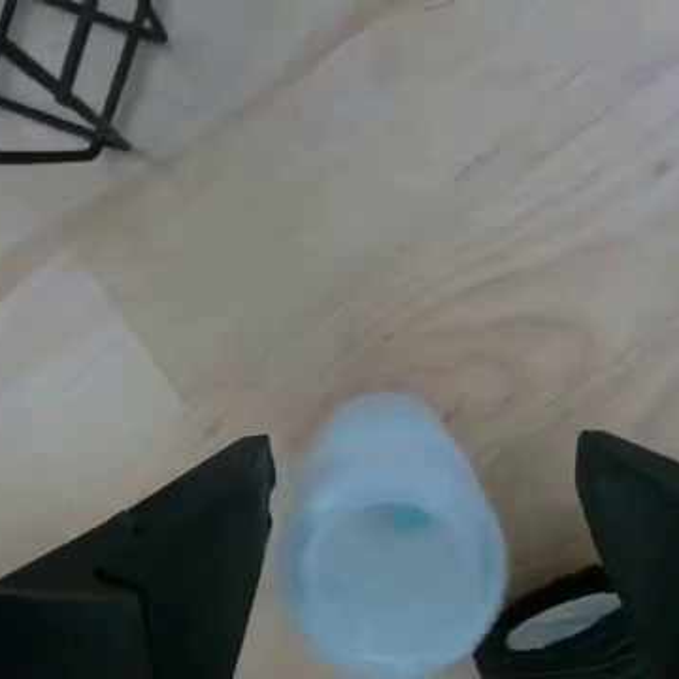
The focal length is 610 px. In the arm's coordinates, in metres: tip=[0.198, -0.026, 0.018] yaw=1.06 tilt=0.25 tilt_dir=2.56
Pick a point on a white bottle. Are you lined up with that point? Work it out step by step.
White bottle: at (357, 591)
Going straight down, the gripper lands at: (425, 452)
Gap right in the image ≈ -0.013 m
Gap up in the image ≈ -0.019 m
Image right, in the arm's axes = (cos(yaw), sin(yaw)) = (cos(1.06), sin(1.06)) = (0.489, 0.872)
Image up, in the arm's axes = (-sin(yaw), cos(yaw)) = (-0.872, 0.489)
Move = gap right × image right + gap up × image up = -0.013 × (0.489, 0.872) + (-0.019) × (-0.872, 0.489) = (0.010, -0.021) m
Target = tip + move = (0.198, -0.026) + (0.010, -0.021) = (0.208, -0.047) m
Distance to move = √(0.010² + (-0.021)²) = 0.023 m
Lined up (within 0.02 m)? 0.023 ≥ 0.02, so no
